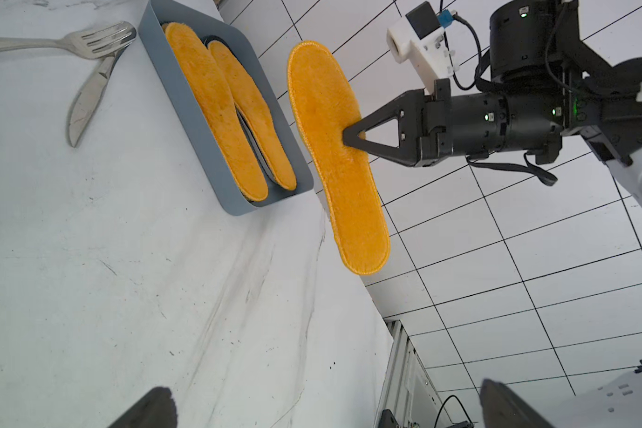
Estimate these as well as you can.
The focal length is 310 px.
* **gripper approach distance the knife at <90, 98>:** 253 millimeters
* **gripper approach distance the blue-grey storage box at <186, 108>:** 328 millimeters
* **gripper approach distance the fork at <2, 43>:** 222 millimeters
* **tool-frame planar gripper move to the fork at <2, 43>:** 254 millimeters to the left, 92 millimeters up
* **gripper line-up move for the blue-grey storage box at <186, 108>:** 158 millimeters to the left, 30 millimeters up
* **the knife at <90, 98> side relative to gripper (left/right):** left
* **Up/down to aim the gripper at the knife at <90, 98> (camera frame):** up
